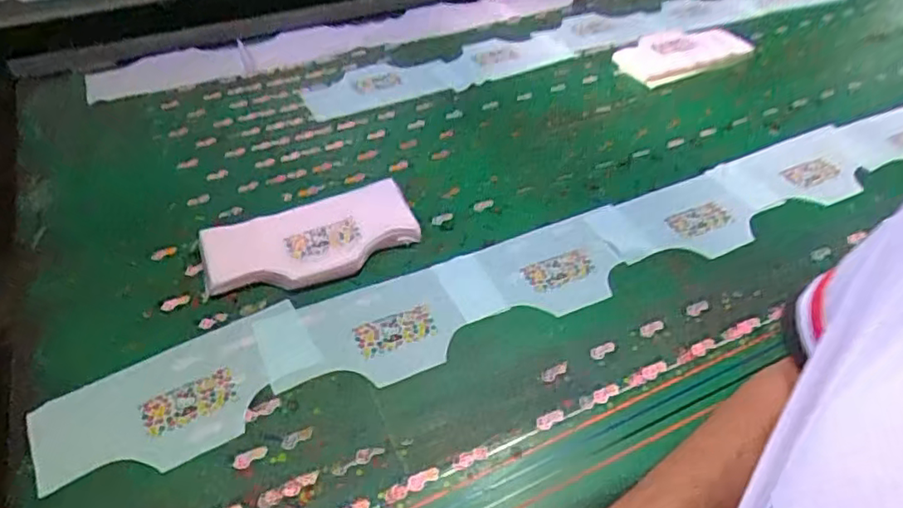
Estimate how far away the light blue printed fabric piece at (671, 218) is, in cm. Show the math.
Endpoints: (618, 251), (750, 207)
True span: about 20.8 cm
Span in pixels = sqrt((750 - 618)^2 + (251 - 207)^2) = 139 px
Focal length: about 590 px
Distance = focal length * true span / span in pixels = 590 * 20.8 / 139 = 88.3 cm
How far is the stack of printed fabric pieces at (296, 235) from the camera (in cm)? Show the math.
Endpoints: (205, 272), (414, 214)
True span: about 29.9 cm
Span in pixels = sqrt((414 - 205)^2 + (272 - 214)^2) = 217 px
Distance = focal length * true span / span in pixels = 590 * 29.9 / 217 = 81.3 cm
